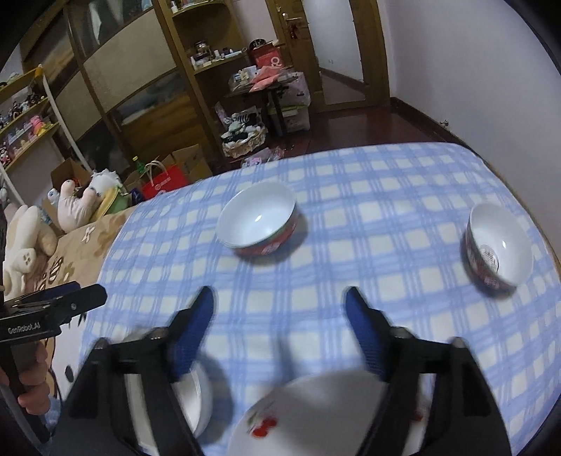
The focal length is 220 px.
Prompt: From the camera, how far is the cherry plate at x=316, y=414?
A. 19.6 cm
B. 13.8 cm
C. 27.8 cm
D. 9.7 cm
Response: B

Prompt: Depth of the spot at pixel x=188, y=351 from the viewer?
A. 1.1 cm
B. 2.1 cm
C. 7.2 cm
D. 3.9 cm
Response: C

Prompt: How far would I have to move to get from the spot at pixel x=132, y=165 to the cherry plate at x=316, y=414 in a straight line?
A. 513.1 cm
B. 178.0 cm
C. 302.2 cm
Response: B

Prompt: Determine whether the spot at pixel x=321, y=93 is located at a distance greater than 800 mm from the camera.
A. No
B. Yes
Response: B

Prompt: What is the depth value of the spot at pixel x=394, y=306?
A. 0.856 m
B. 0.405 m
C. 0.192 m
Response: C

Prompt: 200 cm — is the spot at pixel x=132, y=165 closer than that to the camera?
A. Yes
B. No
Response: A

